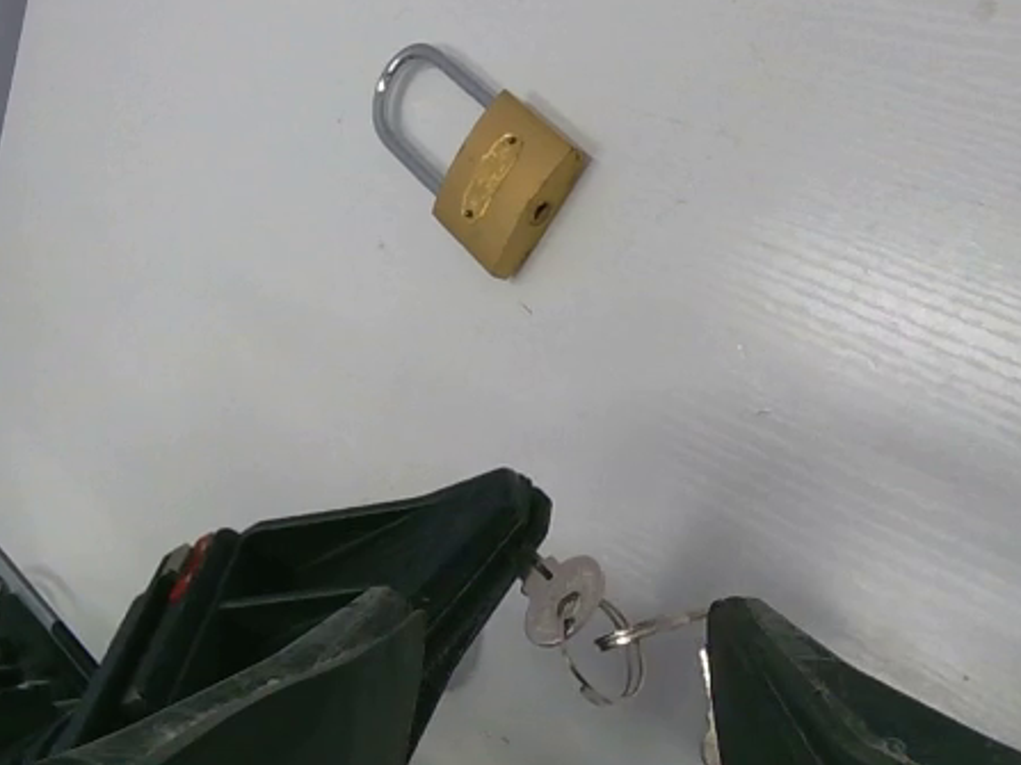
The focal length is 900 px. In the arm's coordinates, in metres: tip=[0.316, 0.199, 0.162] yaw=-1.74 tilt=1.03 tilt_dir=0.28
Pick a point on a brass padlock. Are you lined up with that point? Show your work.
Brass padlock: at (515, 172)
Spot straight below the gripper: (855, 559)
Offset right in the picture ~ -0.122 m
Offset up in the picture ~ 0.138 m
Picture right, in the arm's axes = (cos(yaw), sin(yaw)) = (cos(-1.74), sin(-1.74)) = (-0.168, -0.986)
Picture up, in the arm's axes = (-sin(yaw), cos(yaw)) = (0.986, -0.168)
Move = offset right * picture right + offset up * picture up = -0.122 * (-0.168, -0.986) + 0.138 * (0.986, -0.168) = (0.157, 0.097) m
New position = tip + move = (0.316, 0.199) + (0.157, 0.097) = (0.473, 0.296) m
Distance to move = sqrt(0.157**2 + 0.097**2) = 0.185 m
Lined up (within 0.02 m)? 0.185 >= 0.02, so no
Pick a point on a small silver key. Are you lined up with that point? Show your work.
Small silver key: at (565, 590)
Spot straight below the gripper: (855, 559)
Offset right in the picture ~ -0.020 m
Offset up in the picture ~ -0.001 m
Picture right, in the arm's axes = (cos(yaw), sin(yaw)) = (cos(-1.74), sin(-1.74)) = (-0.168, -0.986)
Picture up, in the arm's axes = (-sin(yaw), cos(yaw)) = (0.986, -0.168)
Move = offset right * picture right + offset up * picture up = -0.020 * (-0.168, -0.986) + (-0.001) * (0.986, -0.168) = (0.002, 0.020) m
New position = tip + move = (0.316, 0.199) + (0.002, 0.020) = (0.318, 0.219) m
Distance to move = sqrt(0.002**2 + 0.020**2) = 0.02010 m
Lined up (within 0.02 m)? 0.02010 >= 0.02, so no
